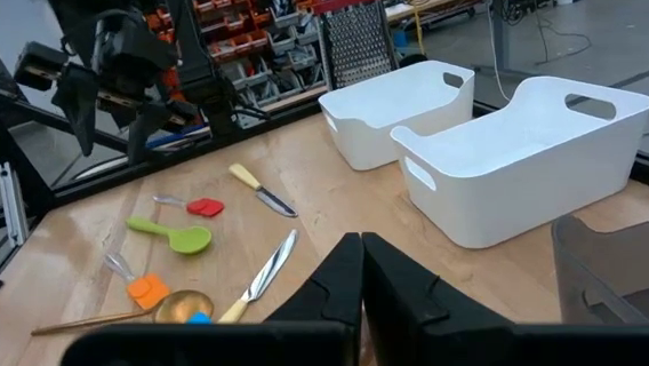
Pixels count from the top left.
Input: Camera distance of the table at (338, 216), in cm?
Output: 42.4
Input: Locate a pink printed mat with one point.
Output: Not found.
